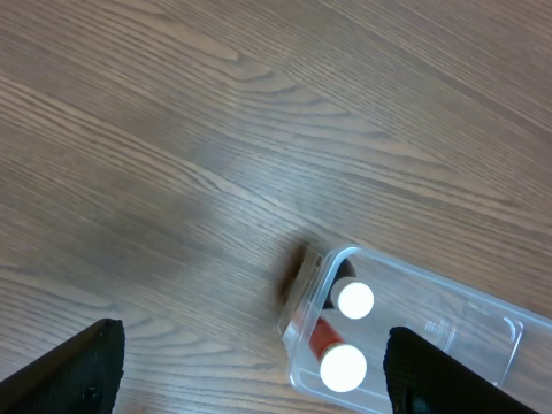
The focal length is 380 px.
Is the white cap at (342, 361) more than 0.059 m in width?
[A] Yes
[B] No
B
